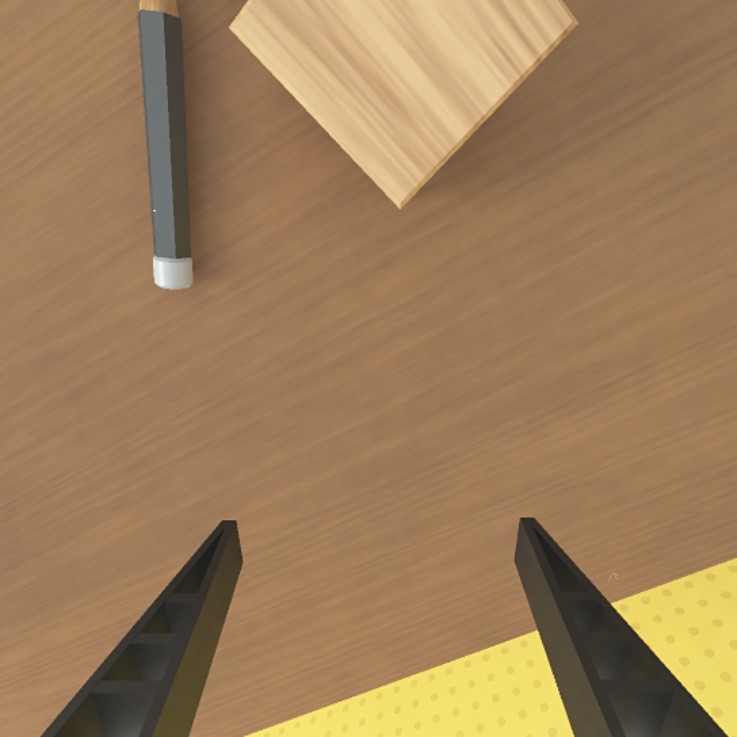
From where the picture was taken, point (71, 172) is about 13.2 cm away.
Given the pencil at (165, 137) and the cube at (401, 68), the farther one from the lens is the pencil.
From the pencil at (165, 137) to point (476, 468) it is 13.5 cm.
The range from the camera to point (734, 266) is 14.1 cm.
